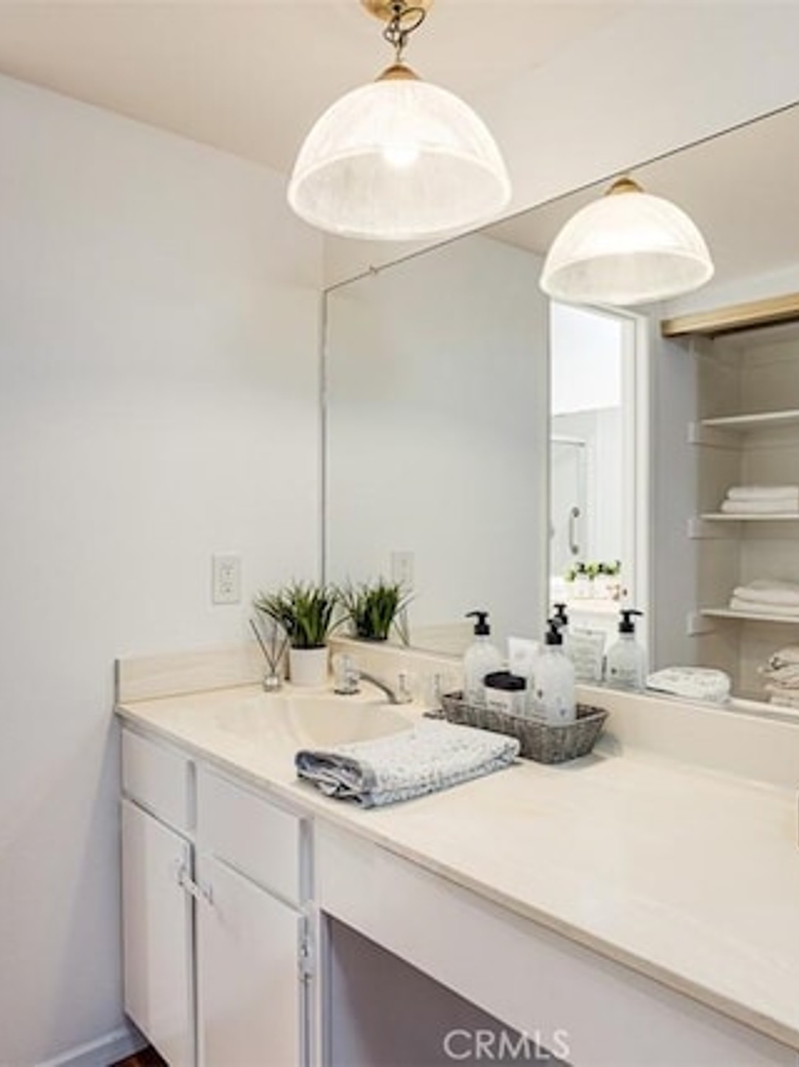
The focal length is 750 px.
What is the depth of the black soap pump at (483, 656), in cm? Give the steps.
Edges: (485, 610), (473, 702)
True size ≈ 19.1 cm
Apparent size = sqrt((485 - 473)^2 + (702 - 610)^2) = 93 px
Depth = focal length * true size / apparent size = 750 * 19.1 / 93 = 154.0 cm
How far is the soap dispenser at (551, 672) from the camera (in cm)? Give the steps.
Edges: (553, 618), (553, 726)
True size ≈ 19.6 cm
Apparent size = 726 - 618 = 108 px
Depth = focal length * true size / apparent size = 750 * 19.6 / 108 = 136.1 cm
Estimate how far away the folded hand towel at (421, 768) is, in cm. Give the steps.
Edges: (311, 787), (511, 736)
True size ≈ 32.8 cm
Apparent size = sqrt((511 - 311)^2 + (787 - 736)^2) = 206 px
Depth = focal length * true size / apparent size = 750 * 32.8 / 206 = 119.4 cm
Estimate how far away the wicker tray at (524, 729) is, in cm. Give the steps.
Edges: (441, 715), (605, 731)
True size ≈ 29.4 cm
Apparent size = sqrt((605 - 441)^2 + (731 - 715)^2) = 165 px
Depth = focal length * true size / apparent size = 750 * 29.4 / 165 = 133.6 cm
